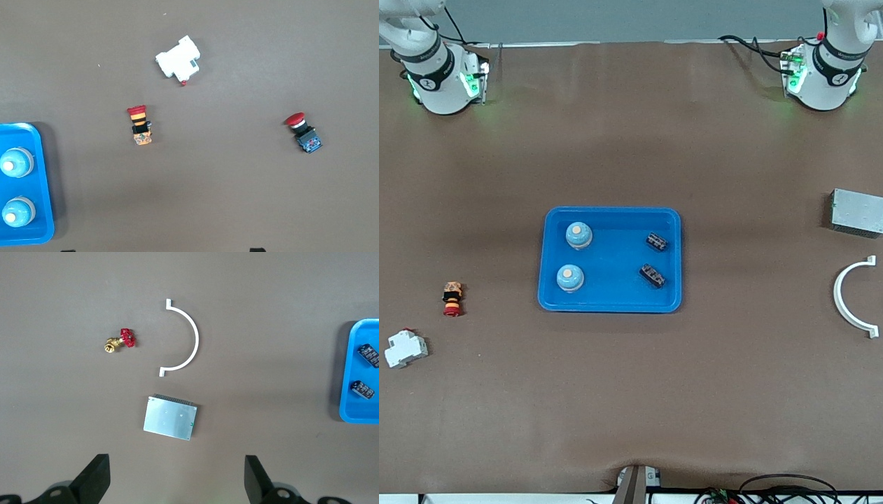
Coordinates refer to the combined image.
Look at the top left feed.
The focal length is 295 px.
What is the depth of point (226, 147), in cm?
61.2
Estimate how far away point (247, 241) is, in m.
0.641
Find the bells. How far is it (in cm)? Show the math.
Pixel: (17, 163)
Edge pixels: (16, 148), (16, 177)
Span in the image = 177 - 148 = 29 px
Physical span ≈ 6.1 cm
Distance = focal length * physical span / span in the image = 295 * 6.1 / 29 = 62.1 cm
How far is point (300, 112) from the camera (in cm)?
57.8
